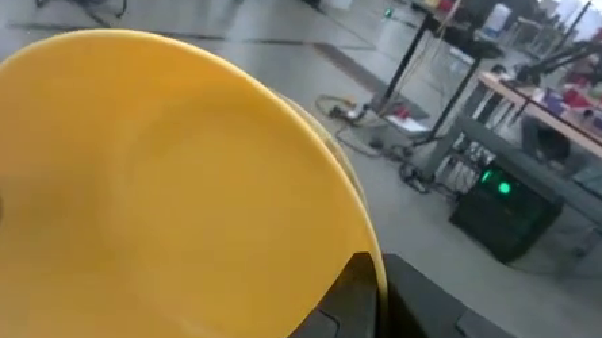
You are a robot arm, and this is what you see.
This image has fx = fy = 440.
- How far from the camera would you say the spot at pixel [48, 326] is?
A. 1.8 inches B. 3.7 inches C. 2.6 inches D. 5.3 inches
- D
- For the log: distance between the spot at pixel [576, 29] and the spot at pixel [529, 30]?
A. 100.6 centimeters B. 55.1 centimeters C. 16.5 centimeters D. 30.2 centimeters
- B
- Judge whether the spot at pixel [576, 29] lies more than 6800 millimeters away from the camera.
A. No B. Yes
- A
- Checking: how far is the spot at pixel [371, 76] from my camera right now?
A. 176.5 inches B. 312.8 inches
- A
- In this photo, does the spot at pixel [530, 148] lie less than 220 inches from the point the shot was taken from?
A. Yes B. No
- A
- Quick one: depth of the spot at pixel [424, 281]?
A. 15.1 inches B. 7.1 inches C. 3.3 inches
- C
